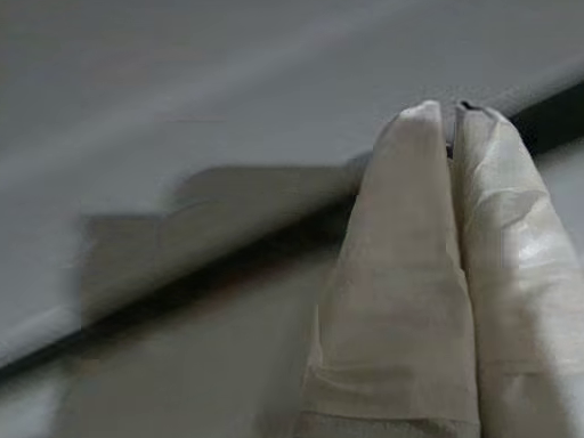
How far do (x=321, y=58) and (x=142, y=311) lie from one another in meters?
0.07

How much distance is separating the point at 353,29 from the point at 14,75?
89 mm

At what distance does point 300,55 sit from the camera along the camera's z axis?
0.18 meters

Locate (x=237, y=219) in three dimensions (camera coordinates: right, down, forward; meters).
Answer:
(-0.012, 0.000, 0.168)

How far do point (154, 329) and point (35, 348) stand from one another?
2.6 cm

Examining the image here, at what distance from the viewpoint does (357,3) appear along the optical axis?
7.34 inches

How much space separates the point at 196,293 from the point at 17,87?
0.255 feet

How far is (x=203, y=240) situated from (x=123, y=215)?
21 mm

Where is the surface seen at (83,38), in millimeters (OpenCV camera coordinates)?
(-54, -48, 198)

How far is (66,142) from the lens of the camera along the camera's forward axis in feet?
0.61

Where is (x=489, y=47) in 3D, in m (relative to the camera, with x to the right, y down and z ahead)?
(0.049, -0.042, 0.174)

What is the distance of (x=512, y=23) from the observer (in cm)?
17.5

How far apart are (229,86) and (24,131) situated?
52mm

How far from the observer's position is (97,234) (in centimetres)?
17.4

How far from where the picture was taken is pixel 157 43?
193mm

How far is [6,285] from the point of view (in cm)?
17.3

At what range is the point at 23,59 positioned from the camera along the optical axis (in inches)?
7.82

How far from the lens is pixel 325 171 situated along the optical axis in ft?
0.55
